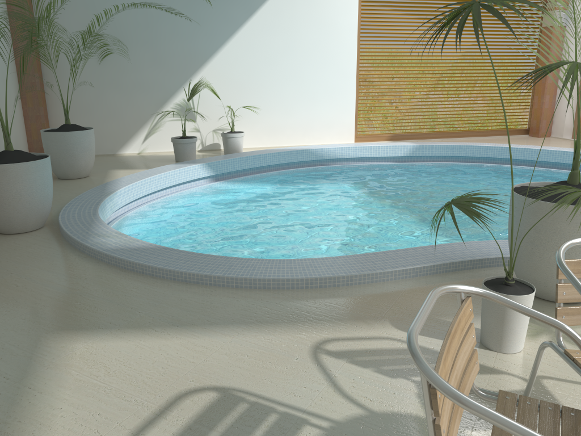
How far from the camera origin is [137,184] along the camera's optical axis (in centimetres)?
618

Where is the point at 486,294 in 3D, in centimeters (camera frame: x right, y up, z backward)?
(62, -24, -158)

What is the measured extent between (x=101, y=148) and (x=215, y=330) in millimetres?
6722

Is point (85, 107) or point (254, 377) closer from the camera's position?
point (254, 377)

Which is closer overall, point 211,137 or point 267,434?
point 267,434

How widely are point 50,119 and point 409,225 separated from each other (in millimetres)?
6158

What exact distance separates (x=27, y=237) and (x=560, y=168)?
807 centimetres

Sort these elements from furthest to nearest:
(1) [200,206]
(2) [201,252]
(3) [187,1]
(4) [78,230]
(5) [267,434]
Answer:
(3) [187,1] → (1) [200,206] → (2) [201,252] → (4) [78,230] → (5) [267,434]

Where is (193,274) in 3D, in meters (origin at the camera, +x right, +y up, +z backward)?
(-0.65, -0.38, -3.36)

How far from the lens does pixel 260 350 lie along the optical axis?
257 centimetres

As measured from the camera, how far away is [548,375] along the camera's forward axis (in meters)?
2.34

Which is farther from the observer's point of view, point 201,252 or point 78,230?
point 201,252

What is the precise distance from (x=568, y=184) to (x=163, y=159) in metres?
6.48

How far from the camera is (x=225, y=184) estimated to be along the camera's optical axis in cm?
758

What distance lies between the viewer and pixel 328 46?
915 cm

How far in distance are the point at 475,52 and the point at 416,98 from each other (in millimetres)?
1592

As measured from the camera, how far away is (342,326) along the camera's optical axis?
2.81 m

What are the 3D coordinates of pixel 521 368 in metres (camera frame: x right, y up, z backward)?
(1.10, -0.72, -2.40)

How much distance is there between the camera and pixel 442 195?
680 centimetres

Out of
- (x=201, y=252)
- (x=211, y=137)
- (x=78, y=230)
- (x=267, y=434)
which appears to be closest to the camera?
(x=267, y=434)

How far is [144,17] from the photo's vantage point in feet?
27.0

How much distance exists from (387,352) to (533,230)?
118cm

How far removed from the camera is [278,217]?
5846mm
